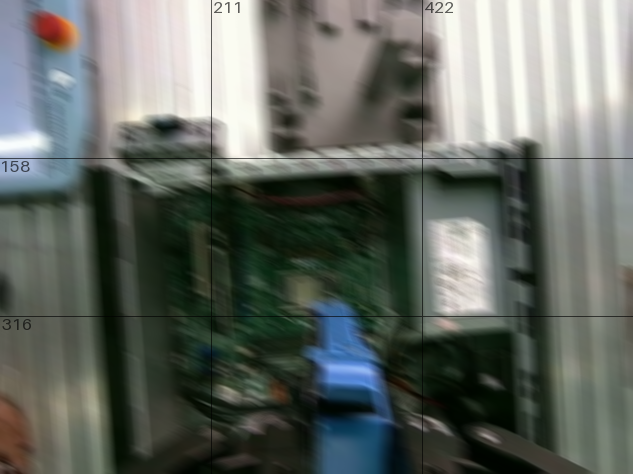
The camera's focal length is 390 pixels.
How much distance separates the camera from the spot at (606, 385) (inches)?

19.4 inches

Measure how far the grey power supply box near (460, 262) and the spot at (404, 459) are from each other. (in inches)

9.9 inches

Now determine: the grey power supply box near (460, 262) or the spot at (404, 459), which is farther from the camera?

The grey power supply box near (460, 262)

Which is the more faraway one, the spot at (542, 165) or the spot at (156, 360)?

The spot at (542, 165)

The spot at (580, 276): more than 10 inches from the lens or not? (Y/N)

Y

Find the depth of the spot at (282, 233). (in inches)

18.2 inches

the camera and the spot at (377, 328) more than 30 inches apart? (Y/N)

N

